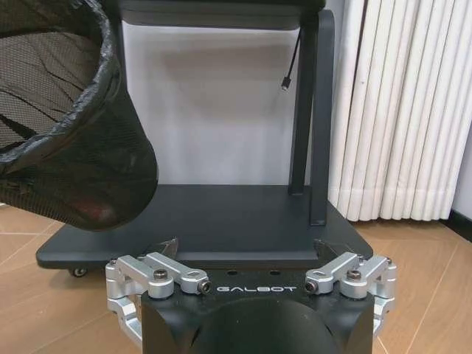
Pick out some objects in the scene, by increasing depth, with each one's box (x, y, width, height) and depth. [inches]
black mesh basket: [0, 0, 157, 230]; 10.9 in
black cable: [282, 30, 19, 61]; 30.5 in
white vertical blind: [329, 0, 143, 221]; 30.9 in

